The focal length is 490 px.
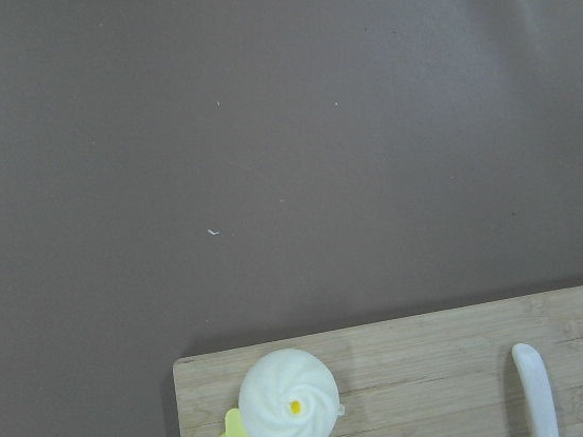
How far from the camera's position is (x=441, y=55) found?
0.380 meters

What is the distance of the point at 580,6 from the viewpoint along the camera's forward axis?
40.0 centimetres

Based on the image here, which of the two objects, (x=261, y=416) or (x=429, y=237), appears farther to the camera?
(x=429, y=237)

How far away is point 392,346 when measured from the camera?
0.319 metres

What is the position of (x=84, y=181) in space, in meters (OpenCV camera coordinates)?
(-0.141, -0.025, 0.339)

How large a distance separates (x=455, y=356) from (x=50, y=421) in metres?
0.262

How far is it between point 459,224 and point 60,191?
28.0 centimetres

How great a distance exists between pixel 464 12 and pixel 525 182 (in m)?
0.145

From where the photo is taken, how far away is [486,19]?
389 mm

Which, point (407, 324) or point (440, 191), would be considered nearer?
point (407, 324)

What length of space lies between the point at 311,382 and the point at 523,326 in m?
0.157

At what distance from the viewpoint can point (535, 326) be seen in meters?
0.330

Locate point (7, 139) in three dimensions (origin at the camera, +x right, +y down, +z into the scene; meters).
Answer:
(-0.193, -0.054, 0.340)

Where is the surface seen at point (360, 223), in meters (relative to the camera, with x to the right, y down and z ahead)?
(0.049, 0.004, 0.349)

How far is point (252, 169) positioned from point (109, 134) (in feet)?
0.335

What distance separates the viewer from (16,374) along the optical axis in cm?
31.1

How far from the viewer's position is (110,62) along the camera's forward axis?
357mm

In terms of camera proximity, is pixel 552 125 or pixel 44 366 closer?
pixel 44 366

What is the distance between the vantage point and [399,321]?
323mm

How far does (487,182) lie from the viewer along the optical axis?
0.363m

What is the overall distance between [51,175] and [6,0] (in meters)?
0.137

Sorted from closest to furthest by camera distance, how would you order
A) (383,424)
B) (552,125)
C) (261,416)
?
(261,416) < (383,424) < (552,125)

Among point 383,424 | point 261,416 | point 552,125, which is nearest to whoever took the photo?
point 261,416
